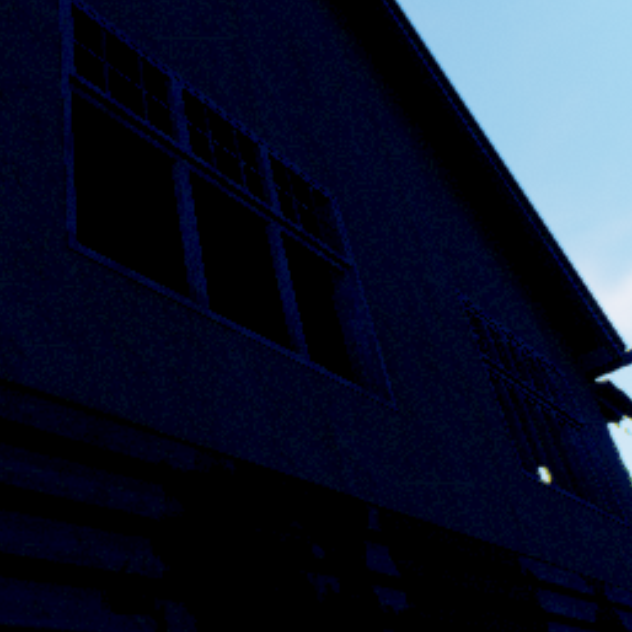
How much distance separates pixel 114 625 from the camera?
107 inches

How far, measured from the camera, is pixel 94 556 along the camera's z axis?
2.79 meters

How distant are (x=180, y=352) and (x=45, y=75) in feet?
5.43

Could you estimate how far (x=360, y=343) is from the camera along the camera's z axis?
5.90 m

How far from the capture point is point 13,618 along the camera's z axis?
2402mm

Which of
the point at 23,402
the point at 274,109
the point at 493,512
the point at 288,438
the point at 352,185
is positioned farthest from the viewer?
the point at 352,185

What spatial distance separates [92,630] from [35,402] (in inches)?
34.1

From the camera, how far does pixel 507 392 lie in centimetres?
1203

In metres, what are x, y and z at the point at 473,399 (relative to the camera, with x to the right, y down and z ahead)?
(1.35, 0.74, 7.10)

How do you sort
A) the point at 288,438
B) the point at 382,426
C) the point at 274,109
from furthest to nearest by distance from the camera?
the point at 274,109, the point at 382,426, the point at 288,438

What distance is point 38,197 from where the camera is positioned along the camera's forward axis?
3.51 m

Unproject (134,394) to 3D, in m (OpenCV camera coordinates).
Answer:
(-0.81, 0.35, 3.41)

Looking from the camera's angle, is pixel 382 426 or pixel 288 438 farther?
pixel 382 426

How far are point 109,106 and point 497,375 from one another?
5.13 metres

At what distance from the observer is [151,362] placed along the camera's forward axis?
3617mm

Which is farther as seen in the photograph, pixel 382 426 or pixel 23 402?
pixel 382 426

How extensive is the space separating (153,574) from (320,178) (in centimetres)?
434

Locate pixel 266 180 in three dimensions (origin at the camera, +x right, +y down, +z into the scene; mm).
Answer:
(-378, -979, 5739)

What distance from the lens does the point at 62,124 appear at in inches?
156

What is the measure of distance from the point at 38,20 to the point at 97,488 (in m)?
2.73

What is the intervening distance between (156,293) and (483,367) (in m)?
4.57

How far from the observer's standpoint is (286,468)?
4.13 metres
